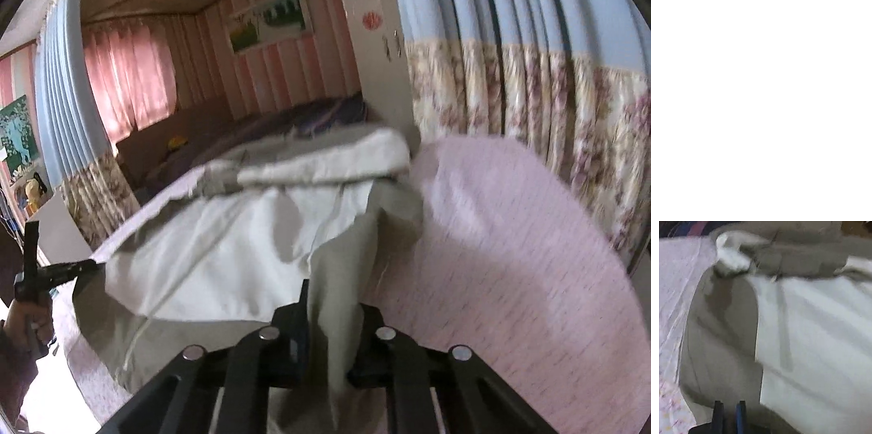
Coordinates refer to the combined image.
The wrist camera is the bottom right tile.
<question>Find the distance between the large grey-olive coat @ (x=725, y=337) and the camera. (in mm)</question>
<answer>Around 221 millimeters.</answer>
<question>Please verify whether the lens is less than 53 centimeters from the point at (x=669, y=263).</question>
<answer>Yes.</answer>
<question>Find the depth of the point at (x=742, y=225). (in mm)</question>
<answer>The depth is 491 millimeters.</answer>
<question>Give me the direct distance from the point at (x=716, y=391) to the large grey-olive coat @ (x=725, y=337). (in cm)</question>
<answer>Around 6.5 centimeters.</answer>
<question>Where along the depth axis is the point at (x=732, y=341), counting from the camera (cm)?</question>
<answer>Roughly 22.1 centimeters.</answer>
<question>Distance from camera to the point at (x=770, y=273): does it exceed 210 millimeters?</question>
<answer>Yes.</answer>
